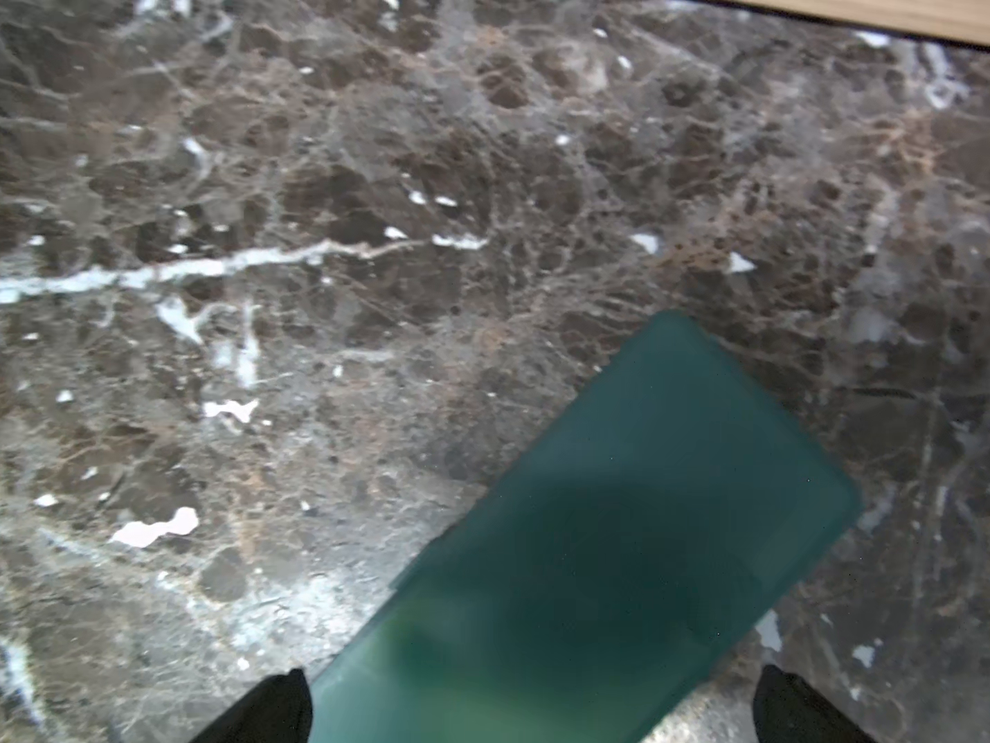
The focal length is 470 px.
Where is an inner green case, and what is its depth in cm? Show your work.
Pixel: (552, 624)
Edges: (445, 531), (648, 731)
Span in the image = sqrt((648 - 445)**2 + (731 - 531)**2) = 285 px
Physical span ~ 8.1 cm
Distance = focal length * physical span / span in the image = 470 * 8.1 / 285 = 13.4 cm
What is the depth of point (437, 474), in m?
0.15
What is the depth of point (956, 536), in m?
0.13
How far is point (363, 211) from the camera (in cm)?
15.4
